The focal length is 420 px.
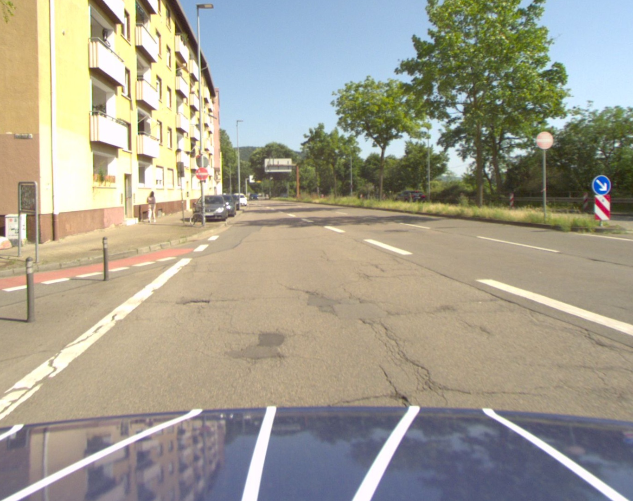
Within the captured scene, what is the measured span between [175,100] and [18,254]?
2070 centimetres

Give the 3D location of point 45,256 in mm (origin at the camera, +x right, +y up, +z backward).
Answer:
(-7188, -178, -10538)

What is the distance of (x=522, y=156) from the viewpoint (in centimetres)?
3916

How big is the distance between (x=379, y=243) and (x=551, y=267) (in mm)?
4986

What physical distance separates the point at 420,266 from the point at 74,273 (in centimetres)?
783

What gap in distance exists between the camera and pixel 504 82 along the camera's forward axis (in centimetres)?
1728

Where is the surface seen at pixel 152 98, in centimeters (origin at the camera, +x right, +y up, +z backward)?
(-898, 820, -2125)

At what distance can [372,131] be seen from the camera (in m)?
36.6

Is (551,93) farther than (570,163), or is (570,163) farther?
(570,163)

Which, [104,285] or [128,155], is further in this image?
[128,155]

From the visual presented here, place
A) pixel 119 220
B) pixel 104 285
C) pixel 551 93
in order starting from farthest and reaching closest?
1. pixel 119 220
2. pixel 551 93
3. pixel 104 285

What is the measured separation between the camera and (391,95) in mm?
32813

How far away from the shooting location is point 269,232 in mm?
17369

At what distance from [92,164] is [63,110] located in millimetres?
2728

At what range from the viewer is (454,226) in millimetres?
17214

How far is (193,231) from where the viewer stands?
55.5 ft

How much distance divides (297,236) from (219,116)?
5057cm

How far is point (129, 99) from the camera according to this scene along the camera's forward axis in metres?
19.0

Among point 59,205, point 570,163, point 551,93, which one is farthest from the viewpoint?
point 570,163

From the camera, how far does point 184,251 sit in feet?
40.8

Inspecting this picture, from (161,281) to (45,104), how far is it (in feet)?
25.8

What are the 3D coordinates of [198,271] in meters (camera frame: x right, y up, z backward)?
(-2.64, -0.44, -9.18)

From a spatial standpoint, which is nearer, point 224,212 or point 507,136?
point 224,212
